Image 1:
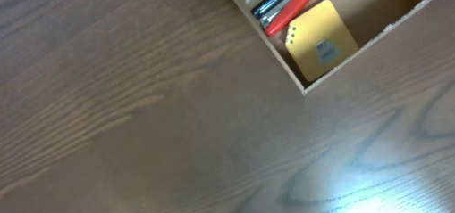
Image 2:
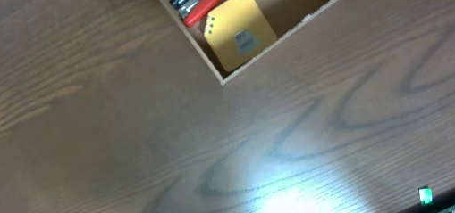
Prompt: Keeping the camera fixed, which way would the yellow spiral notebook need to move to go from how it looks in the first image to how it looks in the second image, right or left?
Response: left

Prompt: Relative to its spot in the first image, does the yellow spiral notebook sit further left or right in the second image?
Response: left

